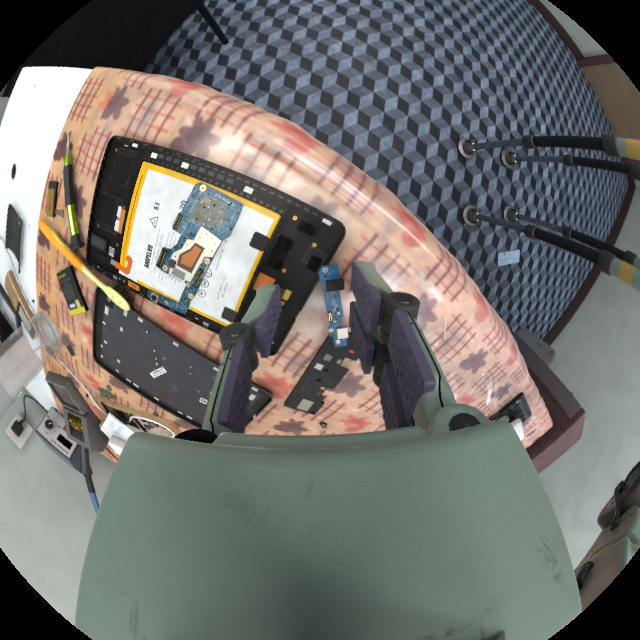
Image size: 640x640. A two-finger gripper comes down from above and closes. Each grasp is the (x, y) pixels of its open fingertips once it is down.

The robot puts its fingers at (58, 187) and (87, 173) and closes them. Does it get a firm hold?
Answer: Yes

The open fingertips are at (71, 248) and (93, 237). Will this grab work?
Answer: No

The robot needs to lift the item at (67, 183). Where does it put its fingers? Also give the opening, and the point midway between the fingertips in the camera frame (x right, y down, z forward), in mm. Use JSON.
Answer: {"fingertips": [[62, 200], [84, 182]], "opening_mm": 45, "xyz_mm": [-228, -118, 106]}

